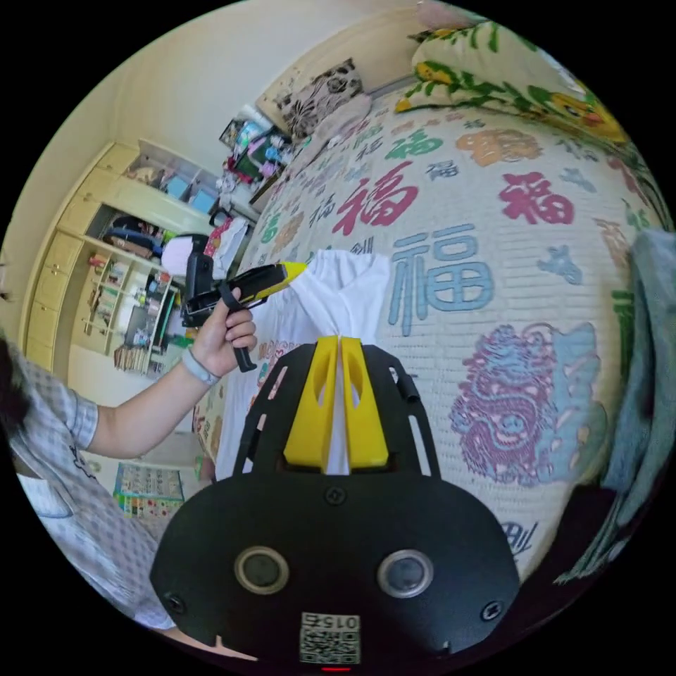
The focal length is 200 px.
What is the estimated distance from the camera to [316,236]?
0.445 metres

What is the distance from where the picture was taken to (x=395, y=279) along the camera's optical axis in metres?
0.263

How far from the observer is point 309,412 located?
0.242 feet

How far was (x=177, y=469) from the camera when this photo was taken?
1505 millimetres

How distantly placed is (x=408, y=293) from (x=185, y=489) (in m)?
2.408

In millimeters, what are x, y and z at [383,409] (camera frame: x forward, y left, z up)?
(74, -18, -26)

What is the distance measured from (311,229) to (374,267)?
28.5 cm

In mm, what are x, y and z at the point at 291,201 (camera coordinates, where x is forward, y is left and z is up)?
(701, 189, 589)

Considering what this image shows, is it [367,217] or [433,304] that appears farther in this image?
[367,217]

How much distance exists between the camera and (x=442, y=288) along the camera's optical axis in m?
0.216

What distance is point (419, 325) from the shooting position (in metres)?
0.225

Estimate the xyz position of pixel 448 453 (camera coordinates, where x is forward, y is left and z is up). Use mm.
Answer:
(165, -114, -113)

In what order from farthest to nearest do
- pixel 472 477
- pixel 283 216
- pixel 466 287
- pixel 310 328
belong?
pixel 283 216, pixel 310 328, pixel 466 287, pixel 472 477

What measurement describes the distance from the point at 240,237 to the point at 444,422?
1554 mm

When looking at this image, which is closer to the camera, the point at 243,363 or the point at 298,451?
the point at 298,451

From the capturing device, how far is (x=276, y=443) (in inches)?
2.45

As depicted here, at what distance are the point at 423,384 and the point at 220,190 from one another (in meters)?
2.229

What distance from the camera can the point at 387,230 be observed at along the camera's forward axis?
29.6cm

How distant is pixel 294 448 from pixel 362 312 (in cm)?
24.1

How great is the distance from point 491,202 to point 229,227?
159.0 centimetres

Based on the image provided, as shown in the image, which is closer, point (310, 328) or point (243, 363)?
point (243, 363)

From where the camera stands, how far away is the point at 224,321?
237 mm

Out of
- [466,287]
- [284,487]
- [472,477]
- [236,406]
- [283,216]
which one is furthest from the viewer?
[283,216]
